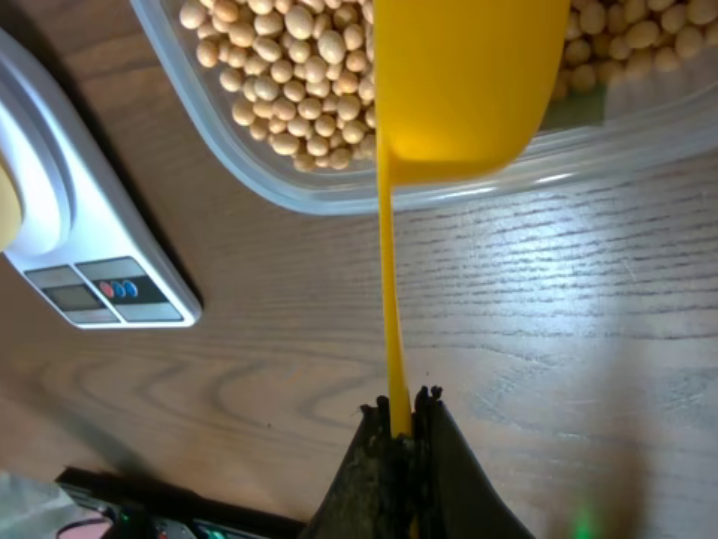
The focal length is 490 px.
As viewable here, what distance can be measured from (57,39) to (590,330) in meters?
0.30

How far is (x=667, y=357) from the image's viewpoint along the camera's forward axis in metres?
0.20

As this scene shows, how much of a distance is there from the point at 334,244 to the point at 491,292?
0.274 ft

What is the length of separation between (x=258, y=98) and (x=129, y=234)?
0.18 meters

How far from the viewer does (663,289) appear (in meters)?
0.19

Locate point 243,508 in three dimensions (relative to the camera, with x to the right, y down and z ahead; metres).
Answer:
(-0.120, 0.249, 0.514)

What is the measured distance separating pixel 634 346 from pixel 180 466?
0.48 meters

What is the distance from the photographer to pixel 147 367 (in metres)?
0.43

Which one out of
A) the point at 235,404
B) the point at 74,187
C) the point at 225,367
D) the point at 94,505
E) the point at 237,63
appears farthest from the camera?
the point at 94,505

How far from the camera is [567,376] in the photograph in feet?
0.76

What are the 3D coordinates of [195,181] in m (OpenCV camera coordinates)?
(-0.090, -0.048, 0.273)

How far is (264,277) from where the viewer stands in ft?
0.96

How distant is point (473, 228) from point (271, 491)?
36.0 centimetres

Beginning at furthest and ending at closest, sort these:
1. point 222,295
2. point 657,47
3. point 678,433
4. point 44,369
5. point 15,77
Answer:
point 44,369
point 222,295
point 15,77
point 678,433
point 657,47

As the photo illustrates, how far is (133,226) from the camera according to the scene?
29.5 cm

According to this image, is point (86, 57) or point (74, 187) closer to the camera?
point (86, 57)

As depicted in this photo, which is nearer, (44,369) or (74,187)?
(74,187)

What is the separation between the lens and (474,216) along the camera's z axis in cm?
20.7

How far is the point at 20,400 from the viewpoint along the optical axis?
0.64 metres

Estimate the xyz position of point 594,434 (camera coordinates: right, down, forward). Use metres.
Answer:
(0.123, 0.086, 0.244)

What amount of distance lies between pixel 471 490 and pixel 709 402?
0.666 feet

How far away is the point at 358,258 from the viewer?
0.25 metres

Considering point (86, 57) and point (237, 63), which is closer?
point (237, 63)
